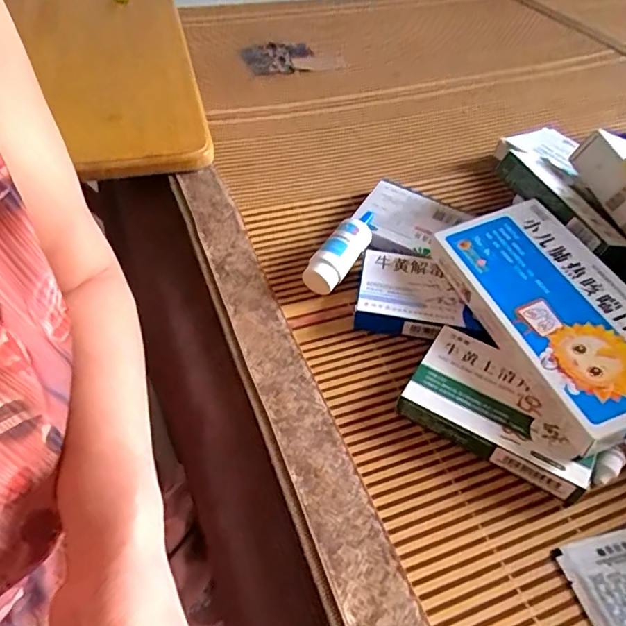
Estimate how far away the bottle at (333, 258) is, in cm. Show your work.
Endpoints: (371, 214), (309, 289)
True size: about 8.7 cm
Size in the image = sqrt((371 - 309)^2 + (289 - 214)^2) = 97 px
Focal length: about 530 px
Distance from the camera = focal length * true size / size in the image = 530 * 8.7 / 97 = 47.5 cm
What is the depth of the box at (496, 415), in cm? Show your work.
Endpoints: (417, 366), (595, 462)
True size: about 14.6 cm
Size in the image = sqrt((595 - 417)^2 + (462 - 366)^2) = 202 px
Distance from the camera = focal length * true size / size in the image = 530 * 14.6 / 202 = 38.3 cm
